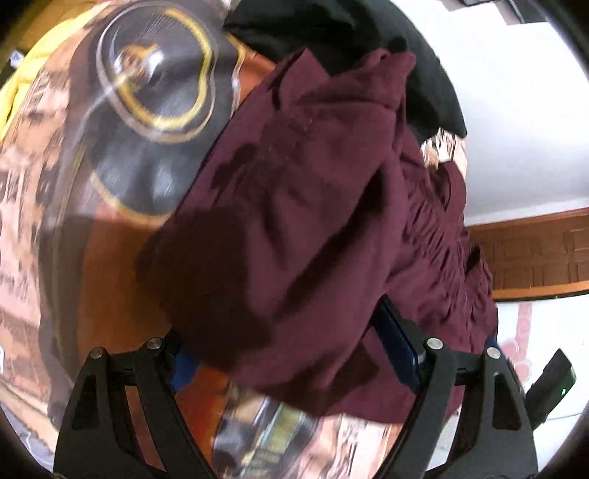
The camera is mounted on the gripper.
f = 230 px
- i need the depth for the surface at (112, 297)
Tell me briefly.
- About 7.3cm from the camera.
- Compute the depth of the surface at (137, 125) in camera coordinates. Tell me briefly.
- Close to 7.3cm.
- I want to know how far the surface at (123, 205) is from the camera. Tell me briefly.
- Estimated at 7.6cm.
- How far away from the viewer does the surface at (152, 245) sit? Answer in a sentence.
- The camera is 8.7cm from the surface at (152, 245).
- For this image, determine the depth of the surface at (163, 254). Answer in a sentence.
- I'd estimate 8.6cm.
- what depth is the surface at (120, 216) at
Tell me briefly.
- About 7.5cm from the camera.
- Guess how far the surface at (219, 50) is from the lens. Tell me briefly.
- About 9.0cm.
- how far away is the surface at (123, 205) from the surface at (112, 297)
Answer in a sentence.
- My estimate is 4.1cm.
